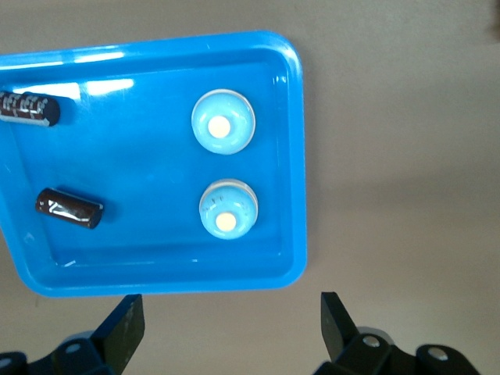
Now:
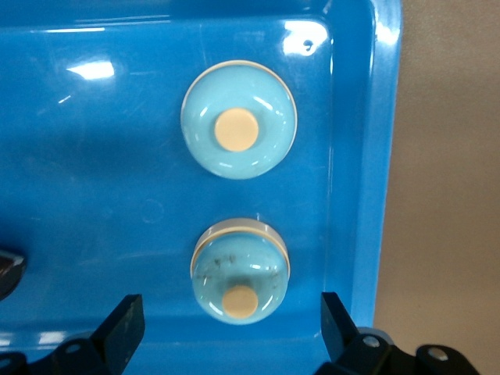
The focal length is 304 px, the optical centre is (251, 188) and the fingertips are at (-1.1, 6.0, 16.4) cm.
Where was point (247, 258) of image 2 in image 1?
[230, 198]
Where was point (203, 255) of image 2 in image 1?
[206, 198]
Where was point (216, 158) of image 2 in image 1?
[210, 142]
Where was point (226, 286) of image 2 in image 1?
[218, 213]
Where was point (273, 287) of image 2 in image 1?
[245, 214]
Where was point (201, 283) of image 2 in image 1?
[205, 213]
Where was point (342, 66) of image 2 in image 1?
[278, 90]
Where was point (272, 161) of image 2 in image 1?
[241, 143]
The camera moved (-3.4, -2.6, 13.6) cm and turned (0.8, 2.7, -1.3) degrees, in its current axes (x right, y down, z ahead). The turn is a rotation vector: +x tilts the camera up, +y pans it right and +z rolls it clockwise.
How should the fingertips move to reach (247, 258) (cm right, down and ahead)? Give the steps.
In image 1: (230, 198)
Lens distortion: small
With the camera's turn undone = (230, 198) rotated by (-0.8, -2.7, 1.3) degrees = (215, 202)
Shift in y = 202 - 258 = -56 px
Pixels from centre = 202 - 188 = 14 px
Depth = (focal length · move down - pixels from centre · move ahead) / shift = (304 · (-2.6) - 14 · 13.6) / (-56) = (-790.4 - 190.4) / (-56) = -980.8 / (-56) = 17.5 cm
Right of the camera = (x - centre x) · depth / focal length = (247 - 251) · 17.5 / 304 = -0.2 cm
Down from the camera = (y - centre y) · depth / focal length = (258 - 188) · 17.5 / 304 = 4.0 cm
From the fingertips = (right, down, depth) - fingertips = (-0.2, 4.0, 17.5) - (-1.1, 6.0, 16.4) = (0.9, -2.0, 1.1) cm
Between the fingers? maybe
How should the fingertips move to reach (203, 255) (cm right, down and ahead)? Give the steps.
In image 1: (206, 198)
Lens distortion: small
With the camera's turn undone = (206, 198) rotated by (-0.8, -2.7, 1.3) degrees = (191, 201)
Shift in y = 201 - 255 = -54 px
Pixels from centre = 201 - 188 = 13 px
Depth = (focal length · move down - pixels from centre · move ahead) / shift = (304 · (-2.6) - 13 · 13.6) / (-54) = (-790.4 - 176.8) / (-54) = -967.2 / (-54) = 17.9 cm
Right of the camera = (x - centre x) · depth / focal length = (203 - 251) · 17.9 / 304 = -2.8 cm
Down from the camera = (y - centre y) · depth / focal length = (255 - 188) · 17.9 / 304 = 3.9 cm
From the fingertips = (right, down, depth) - fingertips = (-2.8, 3.9, 17.9) - (-1.1, 6.0, 16.4) = (-1.7, -2.1, 1.5) cm
Between the fingers? no
